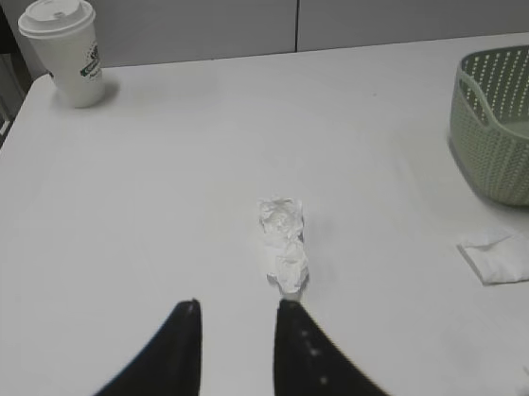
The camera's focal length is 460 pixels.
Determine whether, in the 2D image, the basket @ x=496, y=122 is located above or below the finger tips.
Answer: In the 2D image, the basket @ x=496, y=122 is above the finger tips.
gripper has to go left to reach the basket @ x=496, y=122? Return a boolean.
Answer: false
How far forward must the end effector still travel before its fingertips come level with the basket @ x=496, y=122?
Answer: I'd say 31.6 cm.
